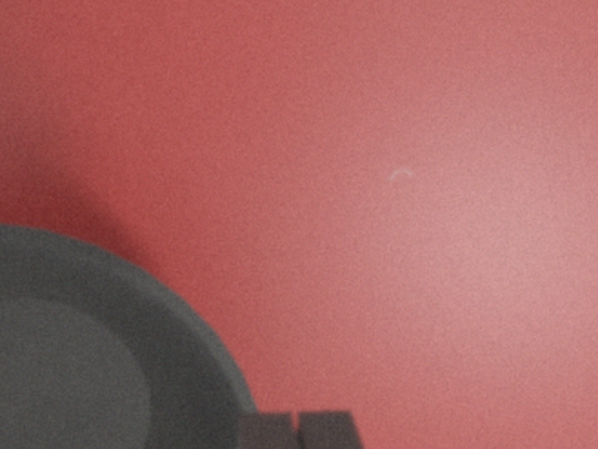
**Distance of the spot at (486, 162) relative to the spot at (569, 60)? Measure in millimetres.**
27

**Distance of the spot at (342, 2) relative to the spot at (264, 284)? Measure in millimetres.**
64

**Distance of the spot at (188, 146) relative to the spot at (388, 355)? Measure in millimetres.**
71

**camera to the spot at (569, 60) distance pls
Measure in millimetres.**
171

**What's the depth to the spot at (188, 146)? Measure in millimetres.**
164

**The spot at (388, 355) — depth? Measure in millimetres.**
184

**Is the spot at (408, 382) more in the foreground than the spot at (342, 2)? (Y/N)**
N

